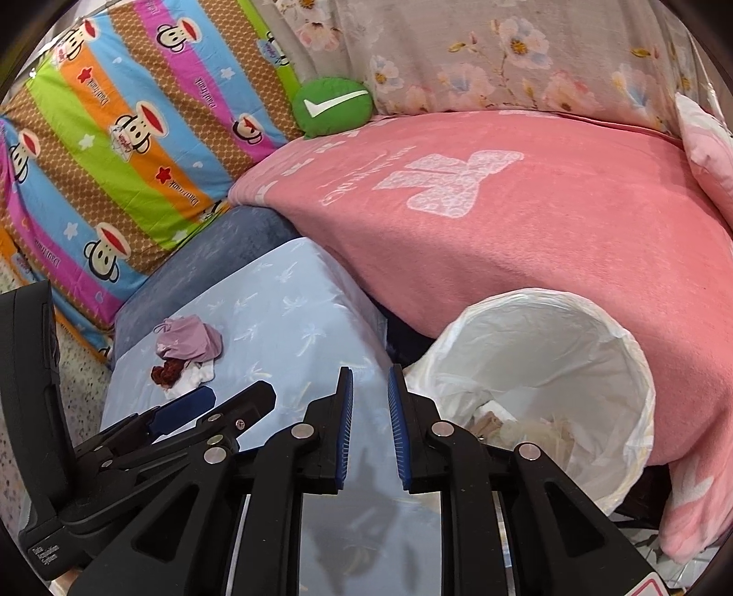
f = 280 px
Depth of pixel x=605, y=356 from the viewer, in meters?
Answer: 0.225 m
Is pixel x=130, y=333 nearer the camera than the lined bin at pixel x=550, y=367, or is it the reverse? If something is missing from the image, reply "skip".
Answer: The lined bin at pixel x=550, y=367
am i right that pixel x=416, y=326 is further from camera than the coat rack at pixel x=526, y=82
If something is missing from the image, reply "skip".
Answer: skip
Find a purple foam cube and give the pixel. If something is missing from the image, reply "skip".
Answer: skip
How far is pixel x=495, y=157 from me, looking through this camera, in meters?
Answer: 0.458 m
